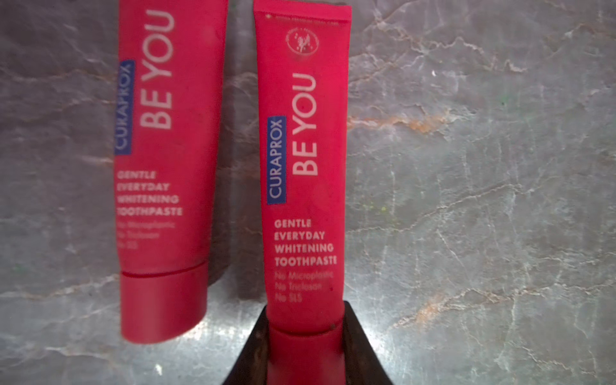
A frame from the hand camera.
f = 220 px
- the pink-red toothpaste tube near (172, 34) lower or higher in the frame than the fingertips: higher
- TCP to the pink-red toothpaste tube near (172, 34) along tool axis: 3.4 centimetres
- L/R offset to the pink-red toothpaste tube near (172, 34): left 5.0 centimetres
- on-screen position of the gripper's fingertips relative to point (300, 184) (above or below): below
